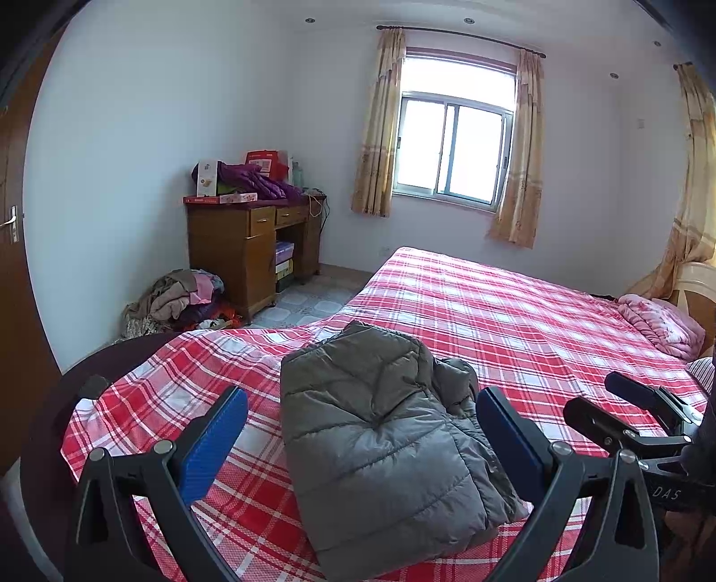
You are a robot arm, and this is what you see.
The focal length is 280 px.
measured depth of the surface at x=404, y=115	79.8 in
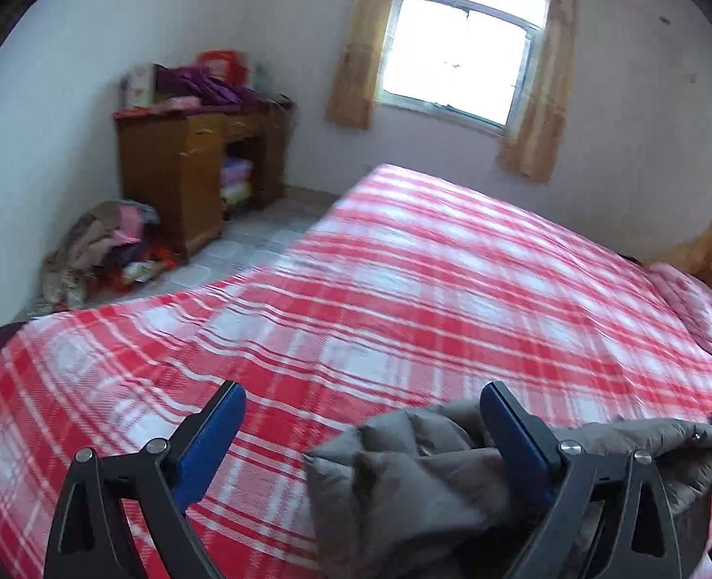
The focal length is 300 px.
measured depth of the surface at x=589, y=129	55.0 in
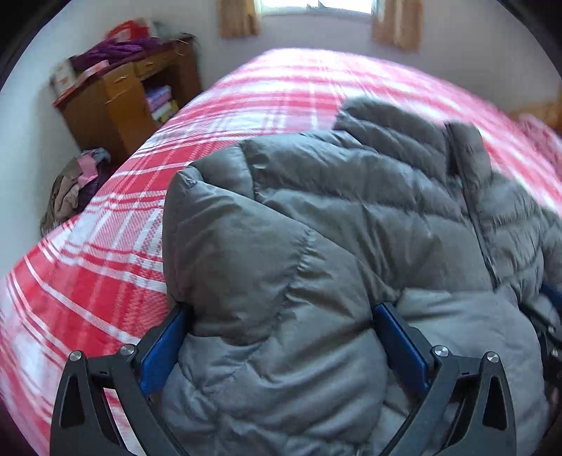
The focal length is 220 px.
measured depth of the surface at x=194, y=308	3.8 in
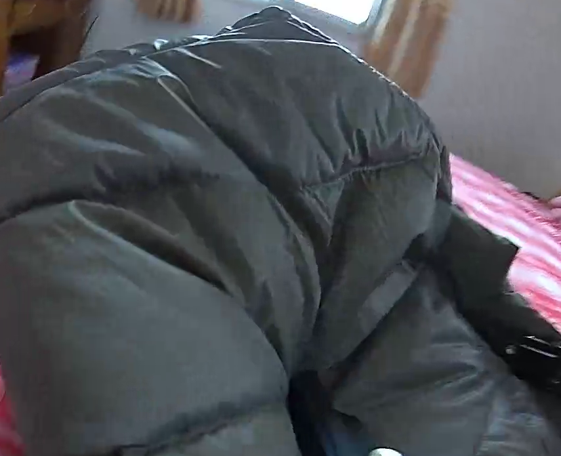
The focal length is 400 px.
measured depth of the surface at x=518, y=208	45.4 in
